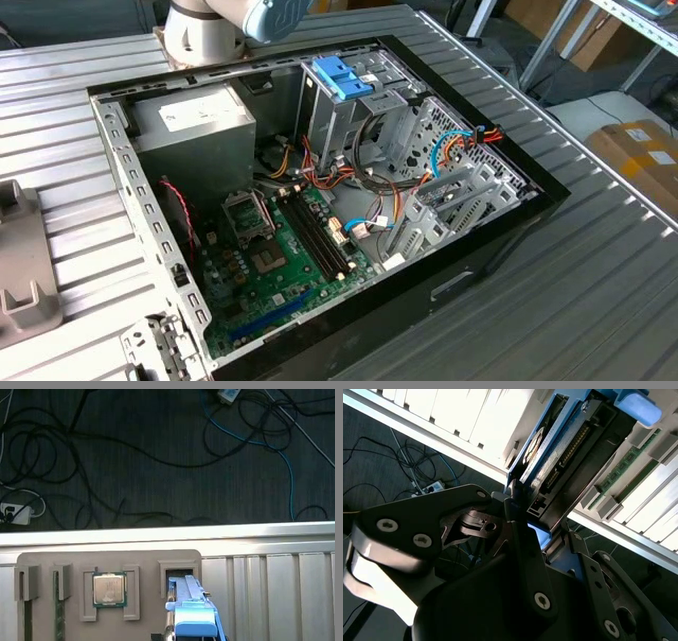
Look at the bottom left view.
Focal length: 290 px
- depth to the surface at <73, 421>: 116.3 cm.
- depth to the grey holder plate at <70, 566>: 32.2 cm.
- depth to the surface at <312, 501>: 114.8 cm.
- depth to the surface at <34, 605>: 31.9 cm.
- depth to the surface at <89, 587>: 31.3 cm.
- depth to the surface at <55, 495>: 114.9 cm.
